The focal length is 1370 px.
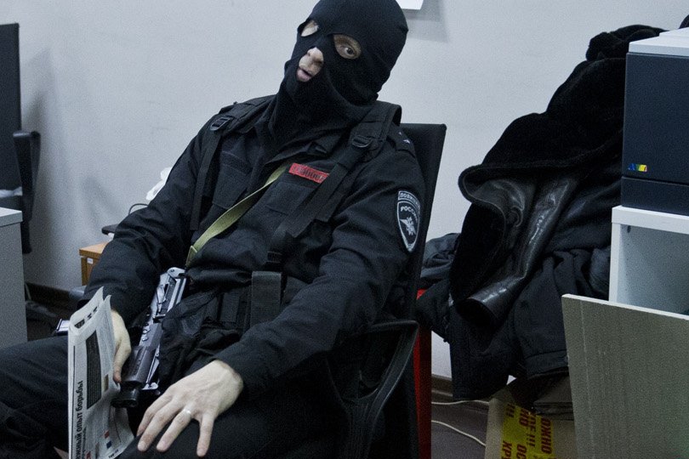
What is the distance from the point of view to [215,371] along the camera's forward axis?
223cm

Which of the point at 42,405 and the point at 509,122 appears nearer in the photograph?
the point at 42,405

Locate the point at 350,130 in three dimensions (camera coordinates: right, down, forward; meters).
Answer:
(0.01, -0.19, 2.60)

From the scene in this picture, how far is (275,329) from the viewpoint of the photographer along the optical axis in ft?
7.48

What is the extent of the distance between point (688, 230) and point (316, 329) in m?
0.85

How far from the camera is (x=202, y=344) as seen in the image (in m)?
2.44

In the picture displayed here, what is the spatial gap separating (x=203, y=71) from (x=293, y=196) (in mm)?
1733

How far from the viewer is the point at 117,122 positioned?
4.44m

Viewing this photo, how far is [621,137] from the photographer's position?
3014mm

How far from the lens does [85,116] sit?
14.8ft

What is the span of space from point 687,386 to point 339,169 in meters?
0.76

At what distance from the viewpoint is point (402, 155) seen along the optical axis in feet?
8.38

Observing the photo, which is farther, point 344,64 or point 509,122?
point 509,122

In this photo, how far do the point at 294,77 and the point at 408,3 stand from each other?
1165 millimetres

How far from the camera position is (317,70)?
2564mm

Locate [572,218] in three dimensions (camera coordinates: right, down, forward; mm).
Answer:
(493, -21, 3036)

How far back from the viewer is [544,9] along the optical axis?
11.4 feet

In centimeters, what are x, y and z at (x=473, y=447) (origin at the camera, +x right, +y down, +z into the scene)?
(33, 57, 358)

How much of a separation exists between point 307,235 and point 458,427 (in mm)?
1376

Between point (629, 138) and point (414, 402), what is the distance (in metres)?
0.71
